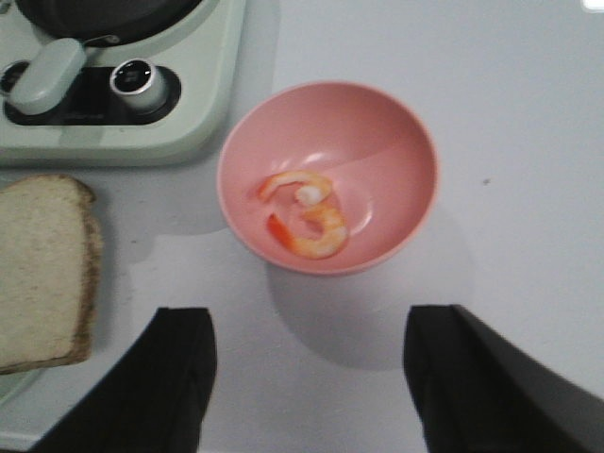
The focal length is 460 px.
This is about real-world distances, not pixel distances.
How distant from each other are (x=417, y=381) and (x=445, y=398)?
18mm

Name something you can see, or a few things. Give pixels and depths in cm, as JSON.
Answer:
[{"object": "pink bowl", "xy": [395, 142], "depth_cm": 31.0}]

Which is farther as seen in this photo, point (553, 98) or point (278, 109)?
point (553, 98)

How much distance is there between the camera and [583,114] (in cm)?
33.4

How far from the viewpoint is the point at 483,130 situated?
1.119 ft

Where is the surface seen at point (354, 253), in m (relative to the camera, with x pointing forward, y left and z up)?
(0.306, -0.036, -0.025)

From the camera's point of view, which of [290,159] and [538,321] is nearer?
[538,321]

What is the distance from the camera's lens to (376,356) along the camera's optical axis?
0.289 meters

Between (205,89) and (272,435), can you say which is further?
(205,89)

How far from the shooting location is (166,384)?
0.277 feet

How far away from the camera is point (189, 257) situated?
0.337 metres

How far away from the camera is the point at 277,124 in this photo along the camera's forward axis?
32.0 cm

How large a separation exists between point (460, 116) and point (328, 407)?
0.740ft

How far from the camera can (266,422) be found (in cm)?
28.4

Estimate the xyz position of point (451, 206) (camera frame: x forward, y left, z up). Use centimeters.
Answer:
(32.1, -10.5, 0.6)

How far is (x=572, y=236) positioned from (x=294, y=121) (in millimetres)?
196

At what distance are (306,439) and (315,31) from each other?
32.0cm

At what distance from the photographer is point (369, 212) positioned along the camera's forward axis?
1.049ft
